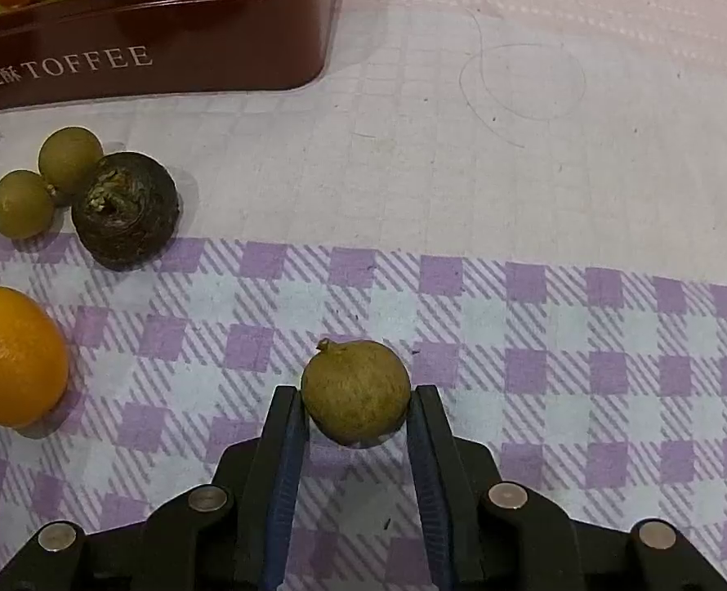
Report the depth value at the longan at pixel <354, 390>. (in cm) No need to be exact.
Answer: Around 11 centimetres.
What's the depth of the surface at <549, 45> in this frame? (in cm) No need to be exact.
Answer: The camera is 18 centimetres from the surface at <549, 45>.
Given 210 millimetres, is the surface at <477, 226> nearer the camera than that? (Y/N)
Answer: Y
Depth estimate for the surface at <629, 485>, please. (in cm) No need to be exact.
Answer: It's about 12 centimetres away.
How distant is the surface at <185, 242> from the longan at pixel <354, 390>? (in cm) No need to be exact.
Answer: Roughly 7 centimetres in a straight line.
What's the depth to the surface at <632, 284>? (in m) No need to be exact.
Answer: It's roughly 0.14 metres from the lens.
